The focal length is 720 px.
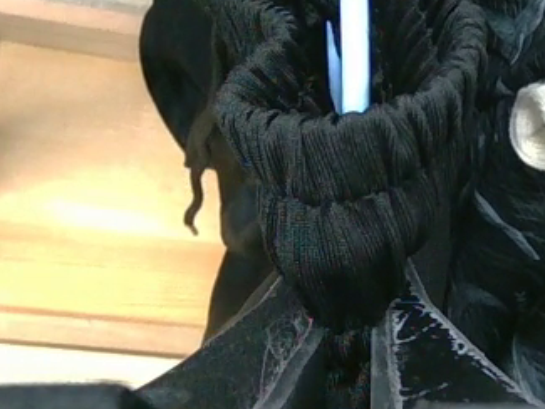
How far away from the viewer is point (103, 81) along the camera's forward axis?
544 millimetres

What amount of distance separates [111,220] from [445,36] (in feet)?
1.437

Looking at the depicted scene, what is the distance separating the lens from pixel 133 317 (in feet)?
1.670

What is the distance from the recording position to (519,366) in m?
0.282

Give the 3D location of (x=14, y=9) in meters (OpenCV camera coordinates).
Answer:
(-0.169, -0.131, 0.502)

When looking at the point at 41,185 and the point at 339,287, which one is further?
the point at 41,185

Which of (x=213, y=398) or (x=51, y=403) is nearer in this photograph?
(x=51, y=403)

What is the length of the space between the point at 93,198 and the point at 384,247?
17.53 inches

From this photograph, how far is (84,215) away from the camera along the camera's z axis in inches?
20.52

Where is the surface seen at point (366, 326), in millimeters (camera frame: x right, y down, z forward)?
(13, 17, 100)

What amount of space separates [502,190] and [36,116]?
35.6 centimetres

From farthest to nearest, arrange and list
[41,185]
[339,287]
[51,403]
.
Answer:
[41,185], [339,287], [51,403]

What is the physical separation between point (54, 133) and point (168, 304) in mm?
144

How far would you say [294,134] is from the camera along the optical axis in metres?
0.095

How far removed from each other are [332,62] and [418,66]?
0.014m

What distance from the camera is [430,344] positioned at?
0.292 ft

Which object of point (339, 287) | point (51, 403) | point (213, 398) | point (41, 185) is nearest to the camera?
point (51, 403)

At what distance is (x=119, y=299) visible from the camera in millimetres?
511

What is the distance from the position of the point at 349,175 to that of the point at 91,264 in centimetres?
44.0

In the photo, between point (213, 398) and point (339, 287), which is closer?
point (213, 398)

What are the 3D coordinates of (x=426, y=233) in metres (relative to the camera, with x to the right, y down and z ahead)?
(0.022, 0.004, 0.102)

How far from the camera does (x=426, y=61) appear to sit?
0.110 metres

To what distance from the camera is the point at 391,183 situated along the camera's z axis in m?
0.099
